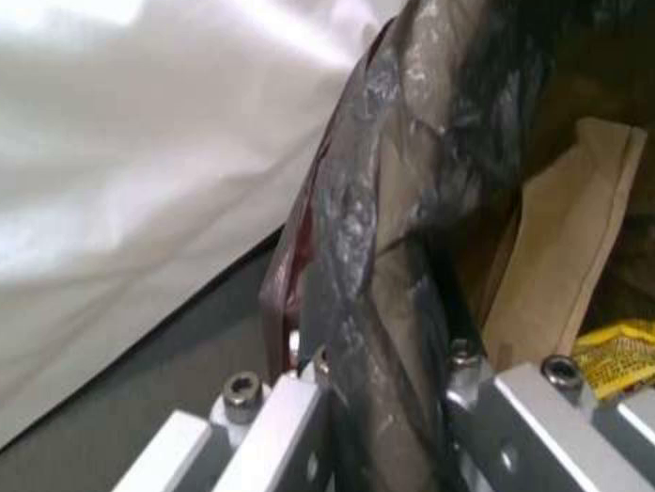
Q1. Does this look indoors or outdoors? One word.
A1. Indoors

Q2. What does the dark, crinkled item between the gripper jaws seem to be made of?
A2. Thin plastic film

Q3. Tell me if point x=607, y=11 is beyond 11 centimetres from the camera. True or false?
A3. True

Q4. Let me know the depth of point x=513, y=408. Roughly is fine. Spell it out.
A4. Eight centimetres

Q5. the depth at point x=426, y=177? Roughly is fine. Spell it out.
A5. Ten centimetres

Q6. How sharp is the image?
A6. It's somewhat soft and grainy, with little fine detail.

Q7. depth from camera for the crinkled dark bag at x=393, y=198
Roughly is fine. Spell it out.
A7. Ten centimetres

